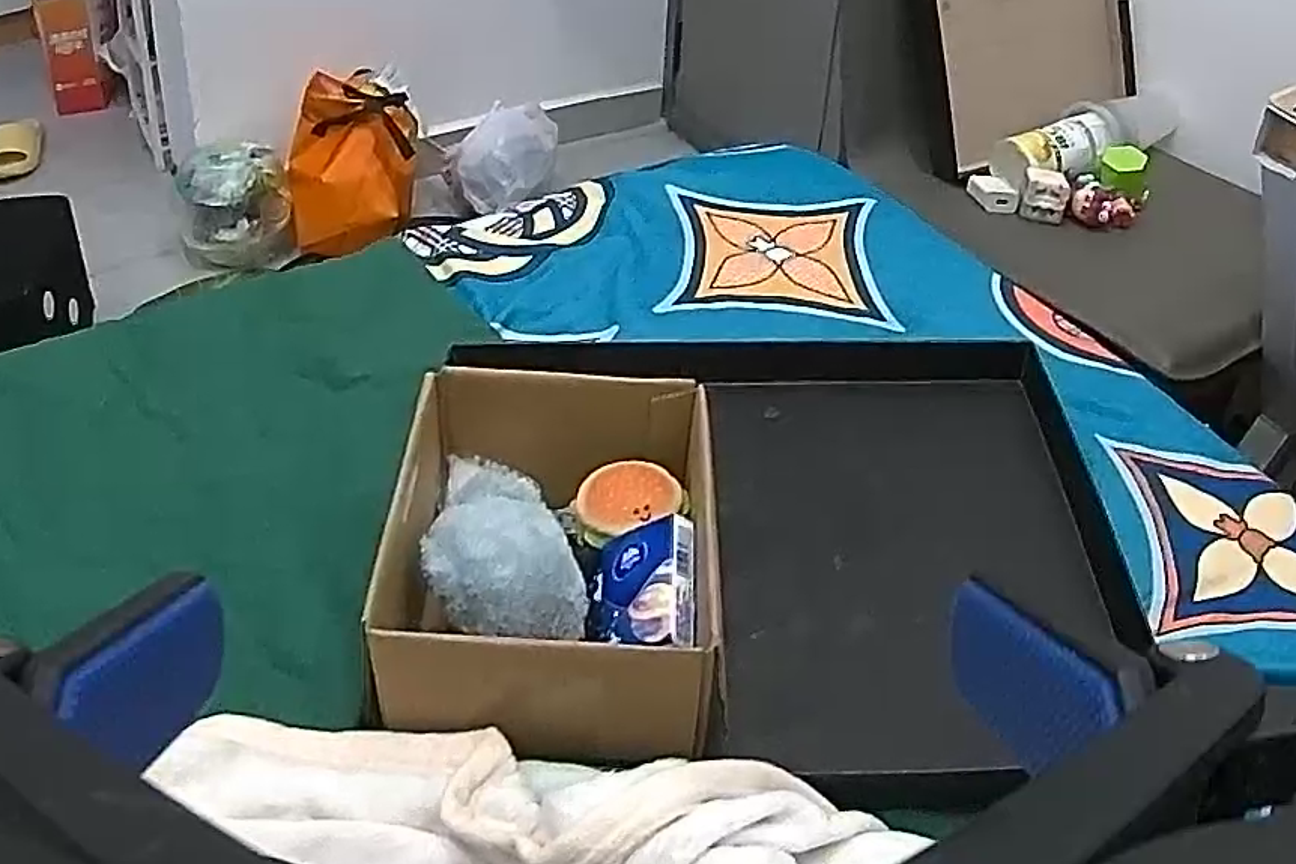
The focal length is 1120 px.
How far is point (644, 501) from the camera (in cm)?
58.5
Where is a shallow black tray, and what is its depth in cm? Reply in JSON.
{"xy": [886, 589], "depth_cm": 60.7}
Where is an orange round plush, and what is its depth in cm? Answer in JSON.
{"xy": [630, 499], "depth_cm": 58.9}
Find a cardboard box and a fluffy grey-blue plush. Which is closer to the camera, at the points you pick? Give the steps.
Cardboard box: at (543, 687), depth ≈ 45.9 cm
Fluffy grey-blue plush: at (502, 567), depth ≈ 51.0 cm
Compare the depths: 45.9 < 51.0
Closer: cardboard box
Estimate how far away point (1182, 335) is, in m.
0.863
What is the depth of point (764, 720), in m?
0.536
